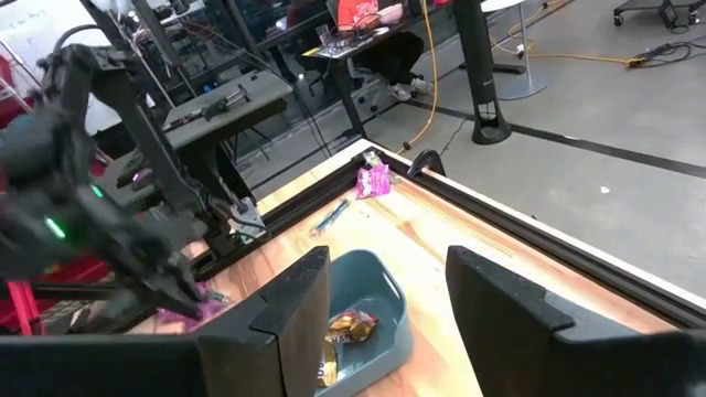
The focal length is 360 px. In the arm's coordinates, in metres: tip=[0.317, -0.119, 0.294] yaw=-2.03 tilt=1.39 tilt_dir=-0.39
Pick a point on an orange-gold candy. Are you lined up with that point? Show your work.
Orange-gold candy: pixel (351, 326)
Going straight down, the gripper lands: below the image
Offset right in the image ≈ -0.128 m
Offset up in the image ≈ 0.213 m
Image right, in the arm's axes = (cos(yaw), sin(yaw)) = (cos(-2.03), sin(-2.03)) = (-0.443, -0.896)
Image up, in the arm's axes = (-sin(yaw), cos(yaw)) = (0.896, -0.443)
Move = offset right × image right + offset up × image up = -0.128 × (-0.443, -0.896) + 0.213 × (0.896, -0.443) = (0.248, 0.020) m
New position = tip + move = (0.317, -0.119) + (0.248, 0.020) = (0.565, -0.099) m
Distance to move = √(0.248² + 0.020²) = 0.249 m
Lined up (within 0.02 m)? 0.249 ≥ 0.02, so no
